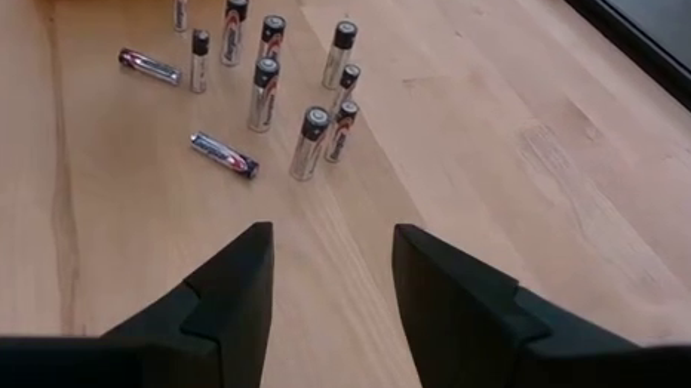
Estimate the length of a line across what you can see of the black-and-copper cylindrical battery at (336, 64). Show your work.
Real span ≈ 4.9 cm
Edge pixels: (330, 88), (348, 21)
Span in the image = √((348 − 330)² + (88 − 21)²) = 69 px
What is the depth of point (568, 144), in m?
0.35
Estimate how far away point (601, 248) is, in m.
0.29
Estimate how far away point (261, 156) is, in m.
0.29
